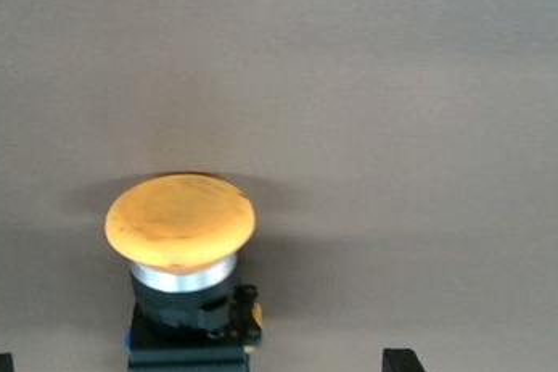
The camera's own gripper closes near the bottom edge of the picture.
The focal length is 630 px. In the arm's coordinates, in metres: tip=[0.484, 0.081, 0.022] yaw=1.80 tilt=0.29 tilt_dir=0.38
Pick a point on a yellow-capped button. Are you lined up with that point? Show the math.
Yellow-capped button: at (180, 292)
Spot straight below the gripper: (202, 355)
Offset right in the picture ≈ -0.005 m
Offset up in the picture ≈ 0.021 m
Picture right, in the arm's axes = (cos(yaw), sin(yaw)) = (cos(1.80), sin(1.80)) = (-0.227, 0.974)
Picture up, in the arm's axes = (-sin(yaw), cos(yaw)) = (-0.974, -0.227)
Move = offset right × picture right + offset up × picture up = -0.005 × (-0.227, 0.974) + 0.021 × (-0.974, -0.227) = (-0.019, -0.010) m
Goal = tip + move = (0.484, 0.081) + (-0.019, -0.010) = (0.465, 0.071) m
Distance to move = √((-0.019)² + (-0.010)²) = 0.021 m
Lined up (within 0.02 m)? 0.021 ≥ 0.02, so no
